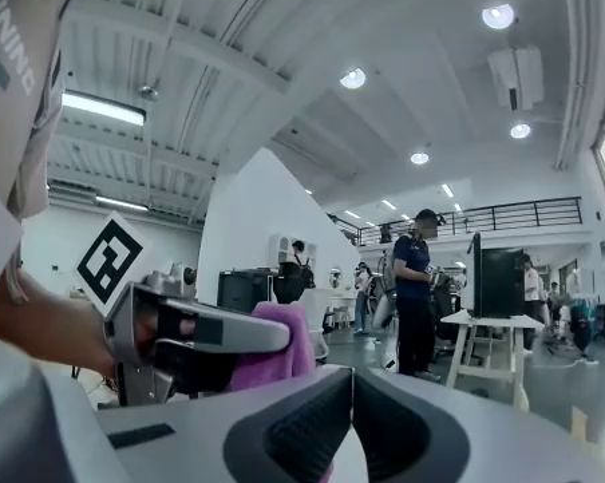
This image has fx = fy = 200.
> Tell me the distance from the viewpoint to the cloth at (299, 343). Report lengths in metres. Reply in plain English.
Roughly 0.17 m.
> How far is the spot at pixel (403, 165) from where the picture was taken, in metres? Reply in plain English.
6.34 m, roughly.
> The spot at pixel (248, 286) — depth, in metres? Reply in plain English.
It's about 2.31 m away.
> What's the distance to the spot at pixel (276, 273) from the camera position, in metres? Reply in plain English.
2.55 m or so.
> How far does the camera sit from the spot at pixel (186, 313), in metres? Reply in plain English.
The depth is 0.15 m.
> Depth of the spot at pixel (478, 224) from the viewer, in metres? Reply in plain English.
Roughly 4.49 m.
> Tell me which of the spot at pixel (467, 193) and the spot at pixel (337, 149) sits nearer to the lens. Reply in plain English.
The spot at pixel (467, 193), it seems.
